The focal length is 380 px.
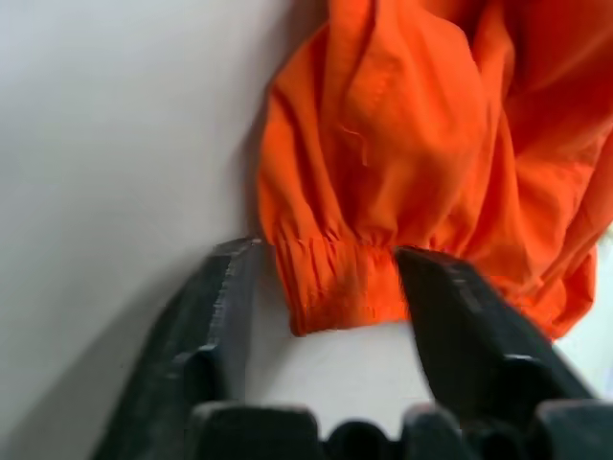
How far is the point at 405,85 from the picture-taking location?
0.09 m

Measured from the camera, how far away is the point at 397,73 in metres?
0.09

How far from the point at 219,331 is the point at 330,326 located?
0.06 m

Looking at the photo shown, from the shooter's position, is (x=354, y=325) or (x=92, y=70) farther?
(x=354, y=325)

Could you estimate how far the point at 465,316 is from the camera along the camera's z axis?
0.07m

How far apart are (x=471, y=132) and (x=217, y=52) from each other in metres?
0.07

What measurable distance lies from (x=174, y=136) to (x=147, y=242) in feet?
0.09

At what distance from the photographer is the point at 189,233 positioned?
10.0 centimetres

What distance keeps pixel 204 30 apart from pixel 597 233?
209mm

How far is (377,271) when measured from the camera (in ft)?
0.39

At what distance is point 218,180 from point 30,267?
1.88 inches

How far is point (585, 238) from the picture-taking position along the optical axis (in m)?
0.19

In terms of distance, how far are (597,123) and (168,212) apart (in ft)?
0.51

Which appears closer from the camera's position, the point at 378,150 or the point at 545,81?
the point at 378,150

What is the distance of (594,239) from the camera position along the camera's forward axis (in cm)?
20.1

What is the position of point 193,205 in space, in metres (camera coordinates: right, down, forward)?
(-0.028, -0.006, 0.100)

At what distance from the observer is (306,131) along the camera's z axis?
0.329 ft

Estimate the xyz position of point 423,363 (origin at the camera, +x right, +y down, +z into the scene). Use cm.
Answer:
(2.9, 3.2, 9.0)

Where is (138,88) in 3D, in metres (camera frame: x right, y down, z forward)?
(-0.038, -0.033, 0.088)

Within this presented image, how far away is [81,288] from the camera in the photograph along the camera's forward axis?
0.284 ft

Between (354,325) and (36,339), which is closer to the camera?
(36,339)
